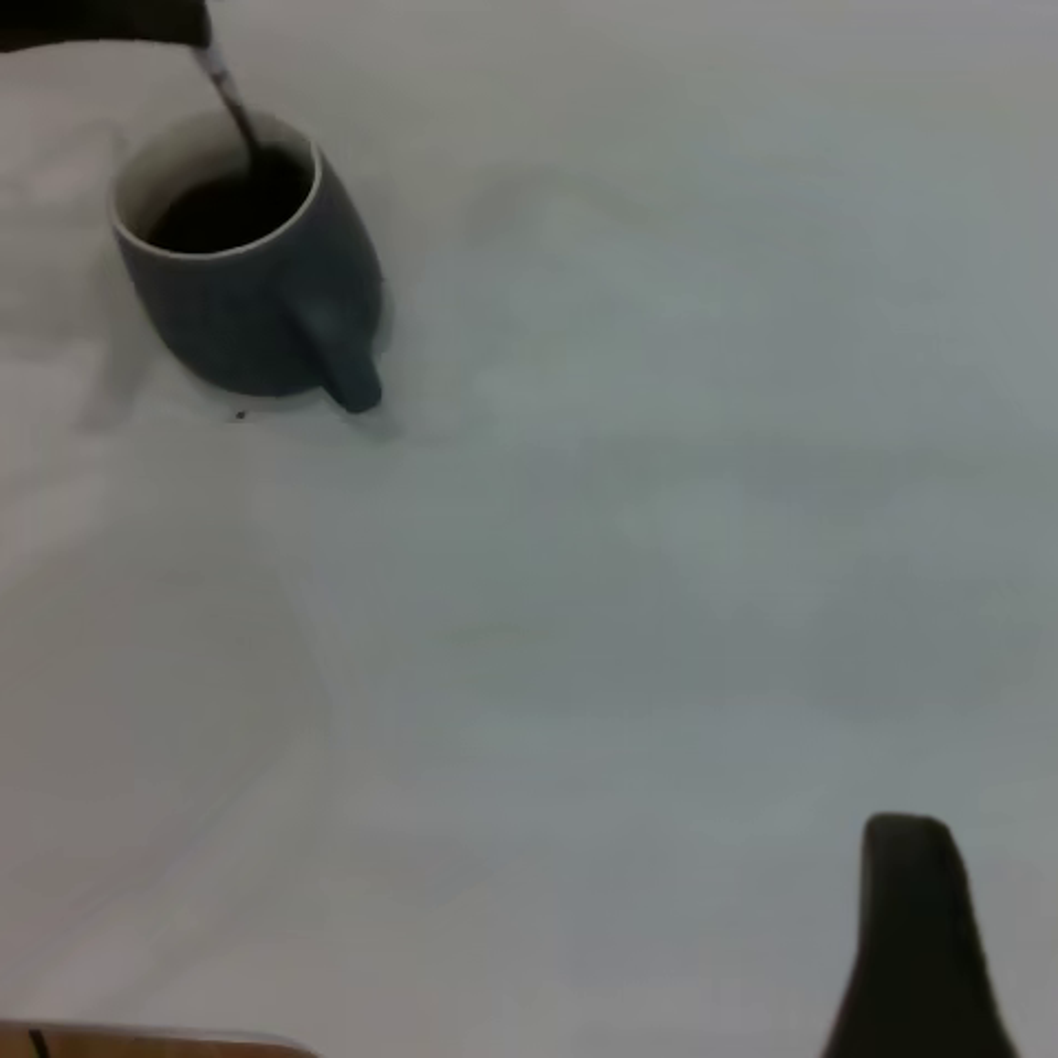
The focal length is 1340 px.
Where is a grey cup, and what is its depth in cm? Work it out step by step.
Position in the image: (270, 318)
Endpoints: (153, 321), (361, 226)
Size in the image = sqrt((361 - 153)^2 + (321 - 226)^2) = 229 px
True size: about 8.9 cm
Distance from the camera = focal length * true size / size in the image = 1340 * 8.9 / 229 = 52.1 cm
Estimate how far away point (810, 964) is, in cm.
45.0
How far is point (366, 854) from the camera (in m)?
0.467
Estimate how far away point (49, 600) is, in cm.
51.5
